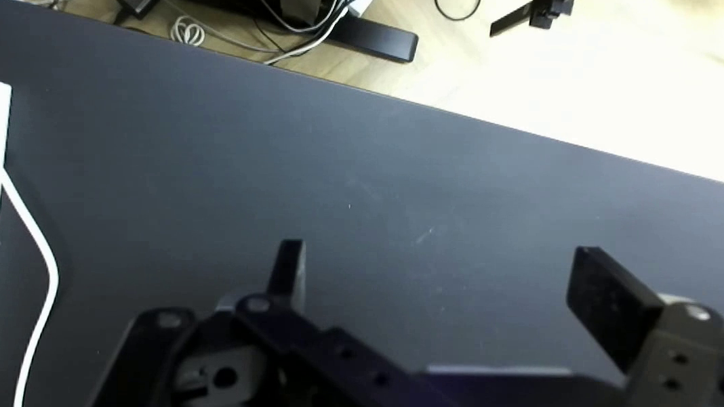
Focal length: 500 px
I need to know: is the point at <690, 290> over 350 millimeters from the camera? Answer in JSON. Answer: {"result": true}
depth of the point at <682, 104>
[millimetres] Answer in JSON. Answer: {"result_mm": 1482}
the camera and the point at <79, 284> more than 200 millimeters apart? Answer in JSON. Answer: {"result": true}
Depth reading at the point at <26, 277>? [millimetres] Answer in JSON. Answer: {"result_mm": 525}
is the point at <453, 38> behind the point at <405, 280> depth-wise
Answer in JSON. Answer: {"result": true}
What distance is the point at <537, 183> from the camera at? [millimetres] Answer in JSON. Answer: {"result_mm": 593}
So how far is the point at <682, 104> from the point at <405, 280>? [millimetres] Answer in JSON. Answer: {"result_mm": 1315}
